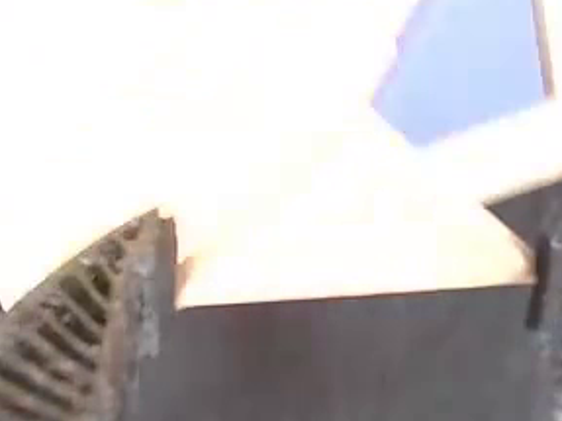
The depth gap between point x=561, y=261 and the farther point x=517, y=341 is 9.4 centimetres.
Seen from the camera, point x=529, y=232 lies at a depth of 19.4 centimetres.
Of point x=388, y=420 and point x=312, y=47, the lower depth value goes to point x=312, y=47.
The range from the camera to point x=200, y=333 is 18.5 centimetres.
The estimated depth of point x=447, y=71 from the camera is 16.9 centimetres.
